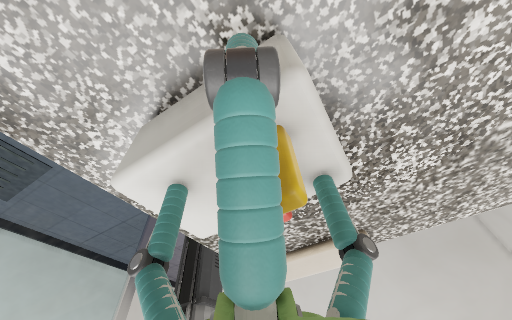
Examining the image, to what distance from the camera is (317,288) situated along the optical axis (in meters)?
1.971

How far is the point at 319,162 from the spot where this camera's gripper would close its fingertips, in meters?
0.048

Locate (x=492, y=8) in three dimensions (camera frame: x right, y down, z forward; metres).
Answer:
(0.168, -0.108, 0.154)

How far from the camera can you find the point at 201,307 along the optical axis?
62.6cm

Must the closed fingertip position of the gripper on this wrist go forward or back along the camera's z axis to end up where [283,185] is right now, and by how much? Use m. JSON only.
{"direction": "back", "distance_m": 0.042}

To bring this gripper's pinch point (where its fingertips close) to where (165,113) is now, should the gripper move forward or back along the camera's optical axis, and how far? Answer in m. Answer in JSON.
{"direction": "forward", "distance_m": 0.045}

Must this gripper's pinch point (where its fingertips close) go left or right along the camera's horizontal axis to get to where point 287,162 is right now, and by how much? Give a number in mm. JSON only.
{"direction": "right", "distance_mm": 19}

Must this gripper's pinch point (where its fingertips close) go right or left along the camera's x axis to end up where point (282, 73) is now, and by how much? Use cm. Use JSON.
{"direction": "right", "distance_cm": 1.7}

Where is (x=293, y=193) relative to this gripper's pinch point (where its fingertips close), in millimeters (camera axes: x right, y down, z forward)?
(20, 18, -44)

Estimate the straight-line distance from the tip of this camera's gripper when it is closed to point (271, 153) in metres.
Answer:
0.090

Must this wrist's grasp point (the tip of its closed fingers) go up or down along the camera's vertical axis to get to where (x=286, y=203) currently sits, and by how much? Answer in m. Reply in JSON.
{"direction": "down", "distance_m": 0.023}

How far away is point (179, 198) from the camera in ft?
0.455

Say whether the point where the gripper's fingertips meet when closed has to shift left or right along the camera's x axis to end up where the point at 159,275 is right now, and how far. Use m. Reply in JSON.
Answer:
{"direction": "left", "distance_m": 0.042}

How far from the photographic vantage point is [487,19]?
159 millimetres

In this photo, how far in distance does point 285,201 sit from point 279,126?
0.046m

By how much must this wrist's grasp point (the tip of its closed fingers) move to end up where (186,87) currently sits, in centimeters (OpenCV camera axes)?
(-5.3, -5.5, 4.8)

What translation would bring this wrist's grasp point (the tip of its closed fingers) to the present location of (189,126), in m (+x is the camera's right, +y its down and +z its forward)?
(-0.035, -0.015, -0.004)

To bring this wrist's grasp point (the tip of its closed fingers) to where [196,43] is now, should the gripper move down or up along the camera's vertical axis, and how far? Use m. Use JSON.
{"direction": "up", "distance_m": 0.080}
